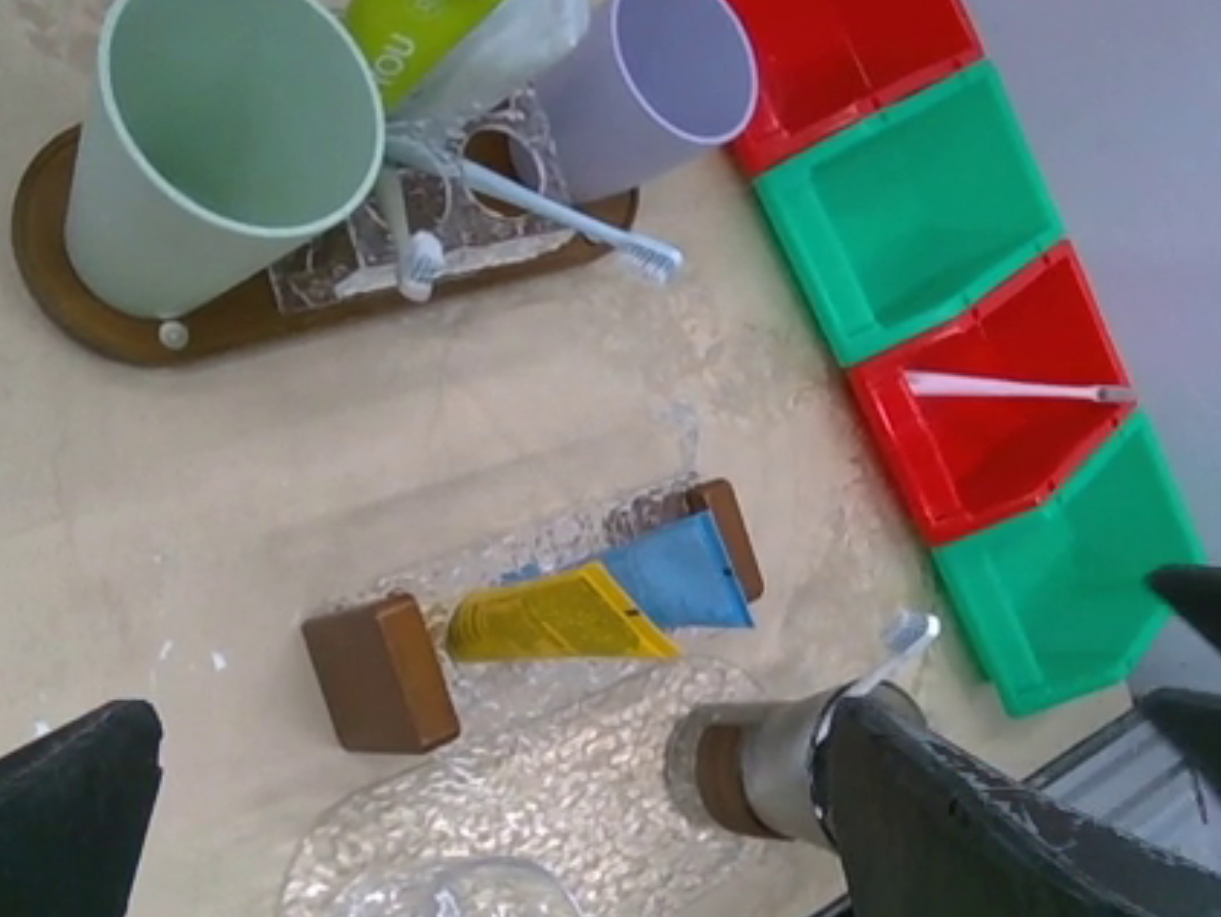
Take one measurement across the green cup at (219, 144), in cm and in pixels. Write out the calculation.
Actual size ~ 8.5 cm
Edge pixels: (87, 118), (373, 176)
Size in the image = sqrt((373 - 87)**2 + (176 - 118)**2) = 292 px
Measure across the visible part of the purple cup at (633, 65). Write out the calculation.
Actual size ~ 6.9 cm
Edge pixels: (604, 3), (679, 160)
Size in the image = sqrt((679 - 604)**2 + (160 - 3)**2) = 174 px
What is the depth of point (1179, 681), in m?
0.821
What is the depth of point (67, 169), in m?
0.426
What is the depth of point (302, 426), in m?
0.495
